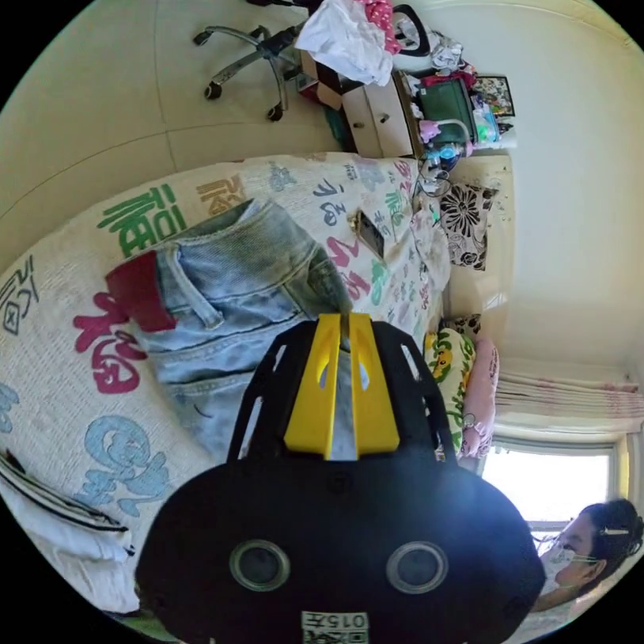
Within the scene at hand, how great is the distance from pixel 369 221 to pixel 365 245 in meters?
0.09

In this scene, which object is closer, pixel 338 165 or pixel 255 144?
pixel 338 165

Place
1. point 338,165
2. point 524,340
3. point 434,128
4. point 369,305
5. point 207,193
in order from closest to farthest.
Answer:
point 207,193, point 338,165, point 369,305, point 434,128, point 524,340

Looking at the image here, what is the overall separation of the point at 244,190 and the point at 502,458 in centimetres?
257.6

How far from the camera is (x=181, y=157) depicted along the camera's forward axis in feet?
1.86

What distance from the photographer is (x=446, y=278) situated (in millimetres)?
1397

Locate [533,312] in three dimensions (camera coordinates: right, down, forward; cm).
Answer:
(202.7, -6.2, 151.9)

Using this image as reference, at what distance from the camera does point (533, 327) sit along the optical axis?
1.58m

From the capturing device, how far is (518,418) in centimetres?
138.8

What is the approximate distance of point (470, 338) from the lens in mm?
1732

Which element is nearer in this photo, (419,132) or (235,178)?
(235,178)

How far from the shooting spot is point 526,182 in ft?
3.37

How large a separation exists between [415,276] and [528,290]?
1407mm

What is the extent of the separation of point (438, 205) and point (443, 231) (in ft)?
0.59

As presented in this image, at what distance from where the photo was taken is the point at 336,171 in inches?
20.52

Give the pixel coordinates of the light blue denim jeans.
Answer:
[232,293]

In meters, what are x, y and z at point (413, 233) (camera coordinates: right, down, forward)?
(0.456, -0.444, 1.001)

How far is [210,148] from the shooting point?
2.084 ft
